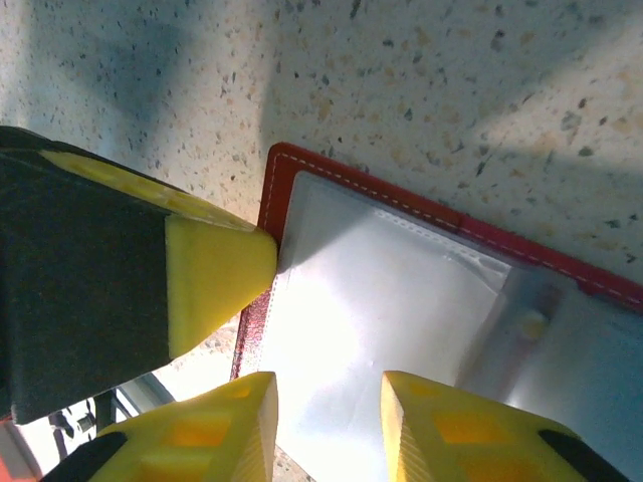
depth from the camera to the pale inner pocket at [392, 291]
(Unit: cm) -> 9.8 centimeters
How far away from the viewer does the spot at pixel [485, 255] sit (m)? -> 0.085 meters
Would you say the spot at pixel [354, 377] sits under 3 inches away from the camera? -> no
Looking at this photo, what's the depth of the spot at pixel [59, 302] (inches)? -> 3.1 inches
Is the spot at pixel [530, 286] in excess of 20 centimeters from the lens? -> no
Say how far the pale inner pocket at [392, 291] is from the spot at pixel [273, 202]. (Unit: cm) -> 4.8 centimeters
